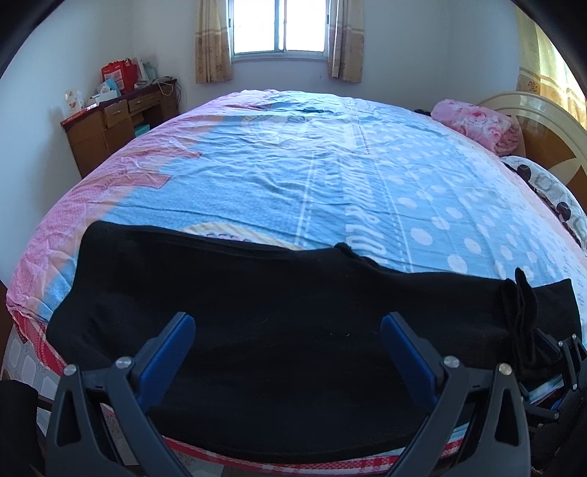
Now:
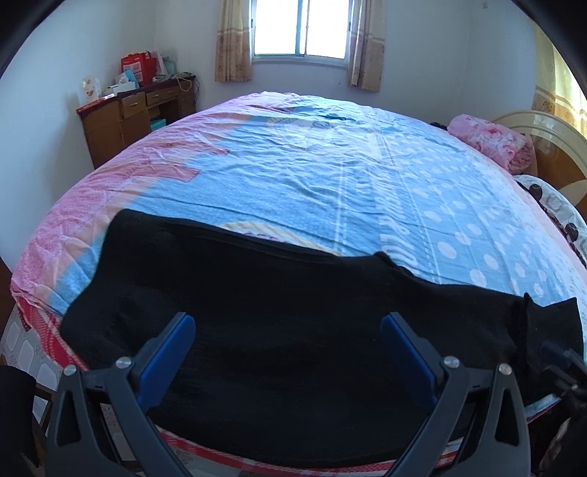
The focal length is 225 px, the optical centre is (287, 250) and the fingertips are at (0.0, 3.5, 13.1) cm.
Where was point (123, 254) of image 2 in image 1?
[95, 263]
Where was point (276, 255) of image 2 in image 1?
[229, 254]
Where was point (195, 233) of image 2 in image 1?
[157, 239]
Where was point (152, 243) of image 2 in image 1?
[118, 251]
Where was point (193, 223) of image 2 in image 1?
[156, 229]
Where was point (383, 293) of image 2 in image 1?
[343, 286]
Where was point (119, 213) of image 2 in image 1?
[90, 226]
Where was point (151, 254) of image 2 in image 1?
[118, 261]
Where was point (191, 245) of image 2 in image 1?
[152, 250]
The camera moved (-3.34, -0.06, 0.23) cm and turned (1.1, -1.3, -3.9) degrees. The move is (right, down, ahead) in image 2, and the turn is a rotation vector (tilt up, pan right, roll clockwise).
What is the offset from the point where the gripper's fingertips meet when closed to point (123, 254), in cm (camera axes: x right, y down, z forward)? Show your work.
Same point in image 1: (95, 263)
Lens distortion: too large to triangulate
Estimated depth ~ 14.5 cm
Right of the camera ~ -13.1 cm
Down from the camera ~ 0.3 cm
From the fingertips = (right, down, depth) - fingertips = (-13.1, 0.3, 14.5) - (0.0, 3.5, 13.1) = (-13.1, -3.2, 1.4) cm
Between the fingers? no
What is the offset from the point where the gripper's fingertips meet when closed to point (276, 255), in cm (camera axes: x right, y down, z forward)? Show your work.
Same point in image 1: (229, 254)
Lens distortion: small
With the camera's turn undone = (229, 254) rotated by (-1.1, 1.3, 3.9) degrees = (234, 255)
Disparity in x = 234 - 276 = -42 px
Pixels from centre = 234 - 287 = -53 px
Depth = (focal length * move right - pixels from centre * move ahead) / disparity = (225 * (-3.34) - (-53) * 0.23) / (-42) = (-751.5 - (-12.19)) / (-42) = -739.31 / (-42) = 17.6 cm
Right of the camera = (x - centre x) * depth / focal length = (276 - 287) * 17.6 / 225 = -0.9 cm
Down from the camera = (y - centre y) * depth / focal length = (255 - 250) * 17.6 / 225 = 0.4 cm
From the fingertips = (right, down, depth) - fingertips = (-0.9, 0.4, 17.6) - (0.0, 3.5, 13.1) = (-0.9, -3.1, 4.5) cm
Between the fingers? no
